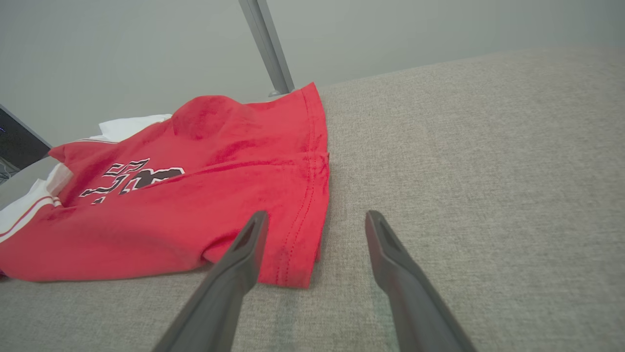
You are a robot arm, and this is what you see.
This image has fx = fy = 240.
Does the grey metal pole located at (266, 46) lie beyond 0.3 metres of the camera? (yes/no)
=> yes
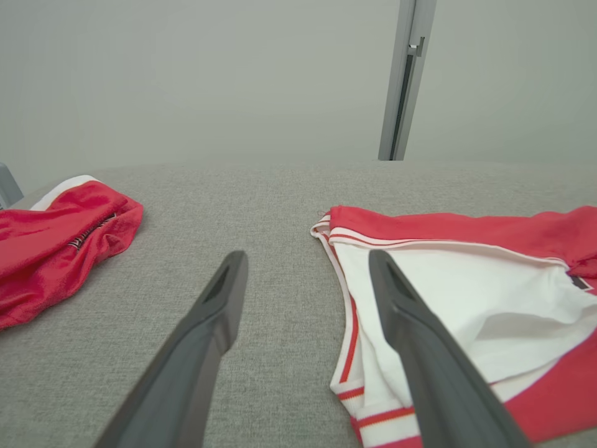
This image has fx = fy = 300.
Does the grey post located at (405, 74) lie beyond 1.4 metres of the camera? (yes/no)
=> no
